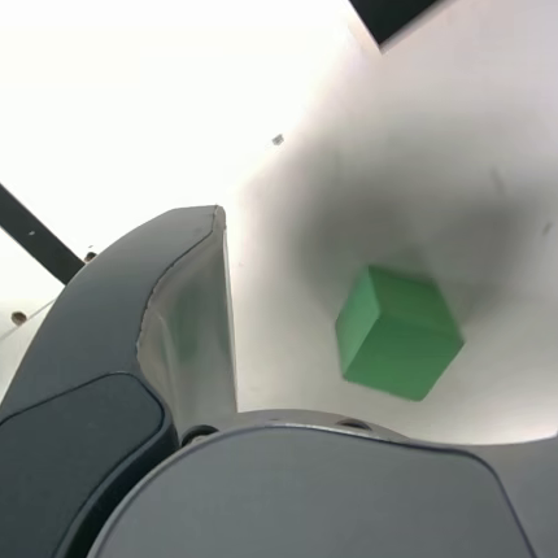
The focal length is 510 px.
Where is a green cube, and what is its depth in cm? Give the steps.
Location: (397, 334)
Opposite edges: (340, 315), (457, 352)
Apparent span = sqrt((457 - 340)^2 + (352 - 315)^2) = 123 px
Real span ≈ 5.6 cm
Depth = focal length * real span / apparent span = 510 * 5.6 / 123 = 23.2 cm
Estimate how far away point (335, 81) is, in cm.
20.2
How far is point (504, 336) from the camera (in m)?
0.25
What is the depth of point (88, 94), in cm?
21.6
